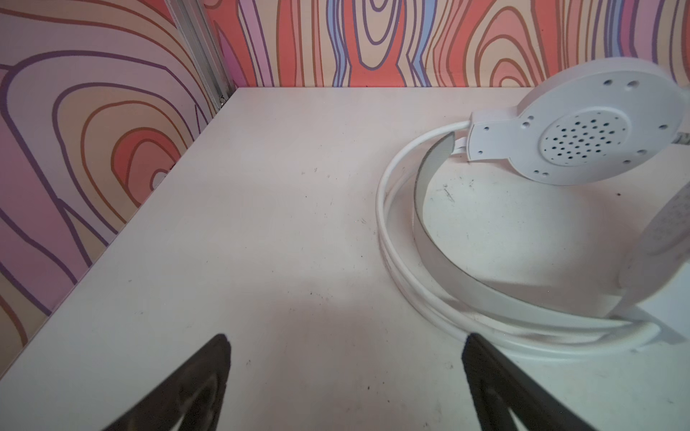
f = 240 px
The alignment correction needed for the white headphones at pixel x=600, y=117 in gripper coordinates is 18.6 centimeters to the right and 6.7 centimeters up.
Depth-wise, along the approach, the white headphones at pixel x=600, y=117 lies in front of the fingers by 12.1 centimeters.
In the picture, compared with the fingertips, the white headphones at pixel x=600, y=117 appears higher.
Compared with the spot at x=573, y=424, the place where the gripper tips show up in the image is higher.
